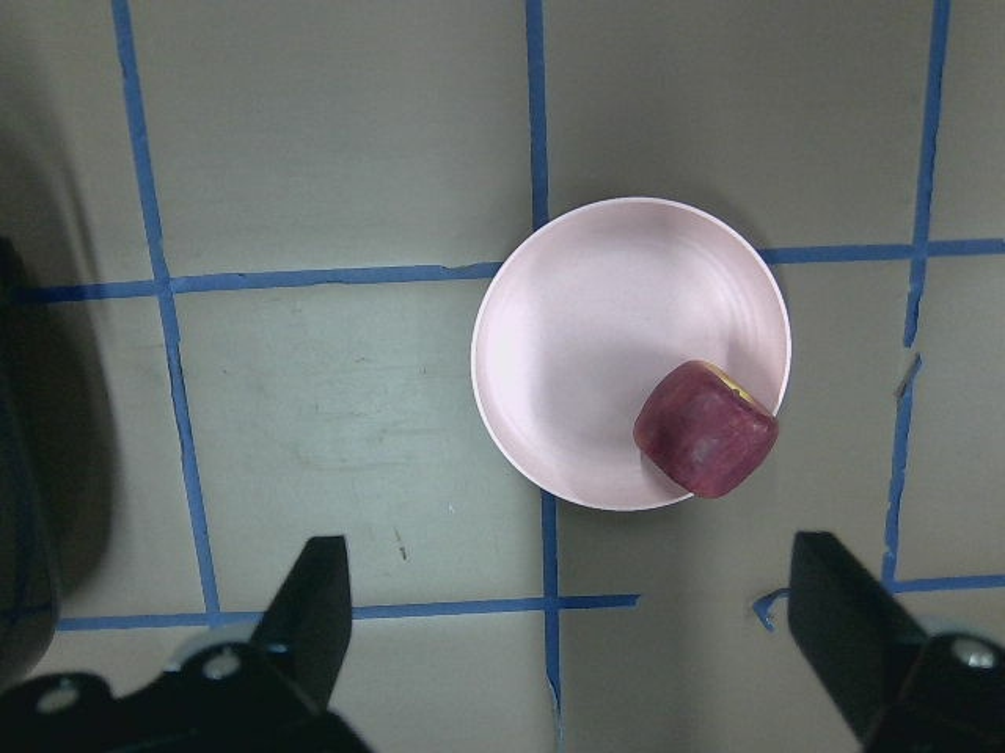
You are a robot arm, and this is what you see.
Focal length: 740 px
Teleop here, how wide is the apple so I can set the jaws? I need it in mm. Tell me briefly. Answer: About 72 mm.
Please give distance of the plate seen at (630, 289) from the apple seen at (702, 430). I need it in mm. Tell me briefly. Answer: Around 104 mm.
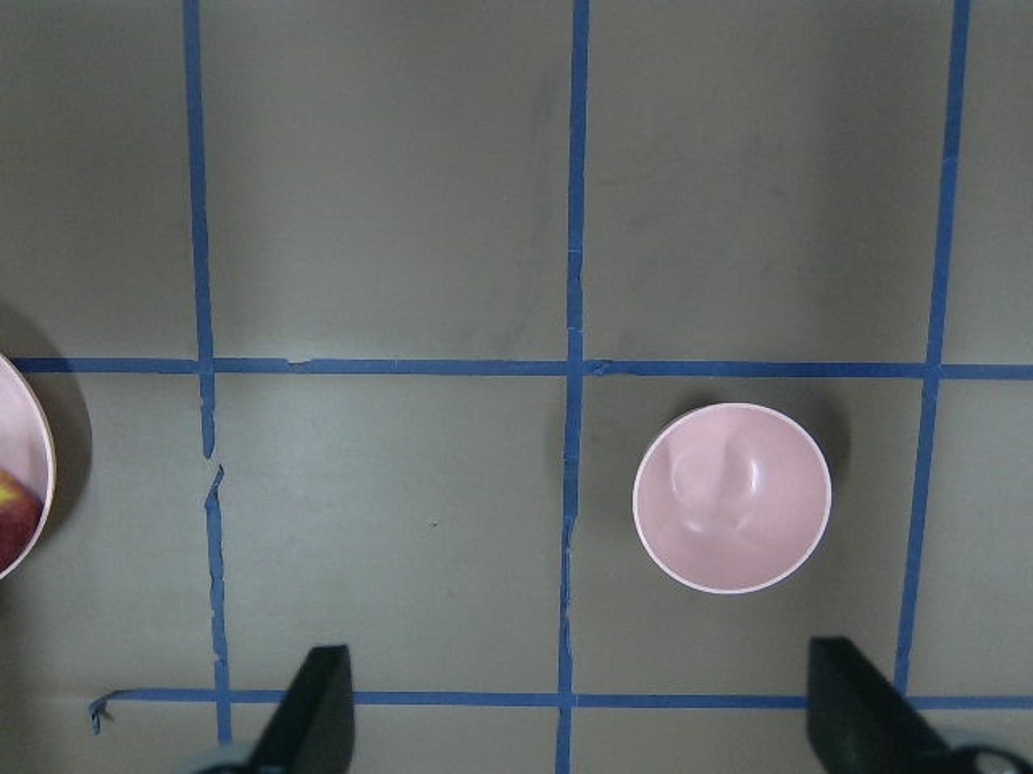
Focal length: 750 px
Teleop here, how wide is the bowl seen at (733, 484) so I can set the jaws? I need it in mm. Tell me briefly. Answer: About 118 mm.
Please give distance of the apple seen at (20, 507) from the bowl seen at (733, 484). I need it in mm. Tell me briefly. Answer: Around 476 mm.
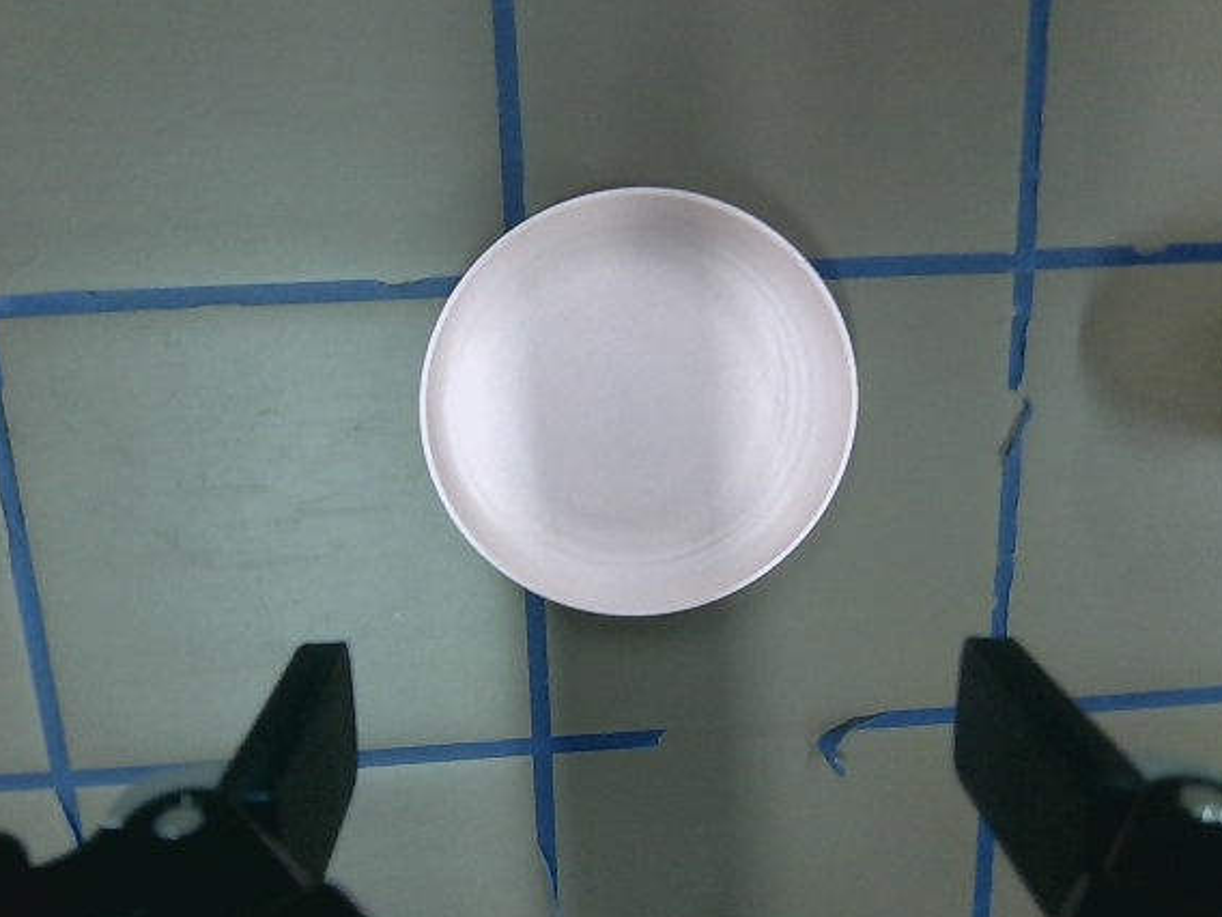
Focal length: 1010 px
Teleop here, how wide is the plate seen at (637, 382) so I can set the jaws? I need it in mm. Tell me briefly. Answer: About 194 mm.
